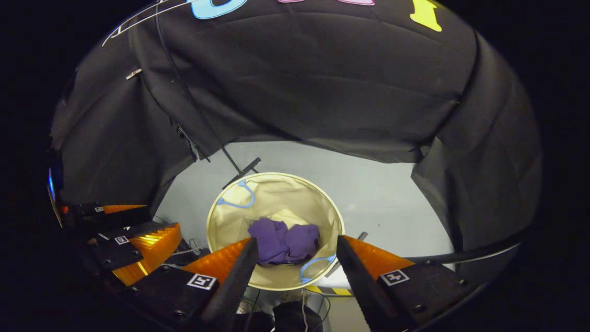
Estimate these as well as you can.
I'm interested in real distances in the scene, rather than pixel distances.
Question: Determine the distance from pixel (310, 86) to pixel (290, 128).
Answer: 13.0 inches

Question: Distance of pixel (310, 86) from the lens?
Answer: 26.0 inches

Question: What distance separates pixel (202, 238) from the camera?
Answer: 30.0 inches

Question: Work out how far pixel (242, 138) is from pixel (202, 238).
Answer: 31.2 inches

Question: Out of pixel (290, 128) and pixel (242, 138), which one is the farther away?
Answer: pixel (242, 138)

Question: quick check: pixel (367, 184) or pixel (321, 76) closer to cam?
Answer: pixel (321, 76)

